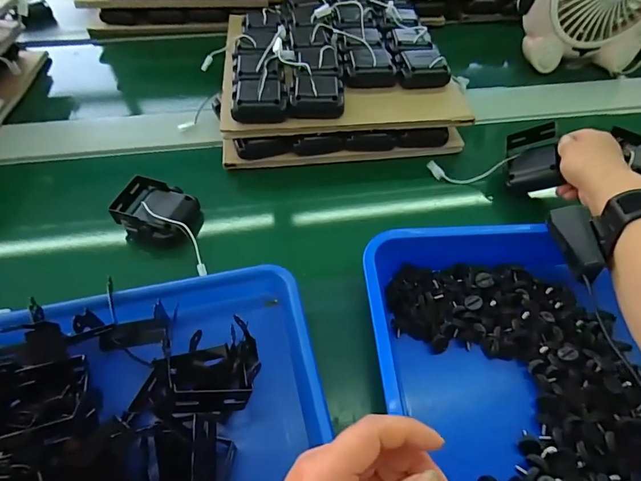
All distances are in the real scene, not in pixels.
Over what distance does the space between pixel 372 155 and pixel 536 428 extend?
1.239 feet

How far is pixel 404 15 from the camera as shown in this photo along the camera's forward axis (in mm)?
667

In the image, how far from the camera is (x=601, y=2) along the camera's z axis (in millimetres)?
640

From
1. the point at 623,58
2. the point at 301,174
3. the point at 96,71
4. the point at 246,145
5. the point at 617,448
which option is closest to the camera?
the point at 617,448

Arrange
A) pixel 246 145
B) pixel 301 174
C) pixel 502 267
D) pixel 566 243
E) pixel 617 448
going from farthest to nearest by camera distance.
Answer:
pixel 301 174 > pixel 246 145 > pixel 502 267 > pixel 566 243 > pixel 617 448

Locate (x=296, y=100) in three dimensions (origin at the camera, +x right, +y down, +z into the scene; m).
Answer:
(-0.031, -0.180, 0.511)

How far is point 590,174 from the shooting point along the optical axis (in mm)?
399

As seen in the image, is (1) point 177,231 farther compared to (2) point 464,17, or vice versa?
(2) point 464,17

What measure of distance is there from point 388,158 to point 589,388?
0.360 meters

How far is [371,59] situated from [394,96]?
0.059 m

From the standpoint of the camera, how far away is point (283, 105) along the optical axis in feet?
1.652

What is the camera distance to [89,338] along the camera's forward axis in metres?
0.358

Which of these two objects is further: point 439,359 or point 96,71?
point 96,71

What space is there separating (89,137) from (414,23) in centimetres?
58.6

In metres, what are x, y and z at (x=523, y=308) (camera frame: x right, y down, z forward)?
(0.204, 0.068, 0.400)

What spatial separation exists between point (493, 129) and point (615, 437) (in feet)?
2.201

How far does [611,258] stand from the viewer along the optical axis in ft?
1.148

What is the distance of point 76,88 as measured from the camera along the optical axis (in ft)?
2.638

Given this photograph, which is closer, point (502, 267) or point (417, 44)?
point (502, 267)

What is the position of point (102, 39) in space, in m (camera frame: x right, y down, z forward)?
(-0.436, -0.402, 0.797)

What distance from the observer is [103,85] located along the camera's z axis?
851 millimetres

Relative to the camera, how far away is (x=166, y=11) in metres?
0.794

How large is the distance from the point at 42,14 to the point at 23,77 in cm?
25.6
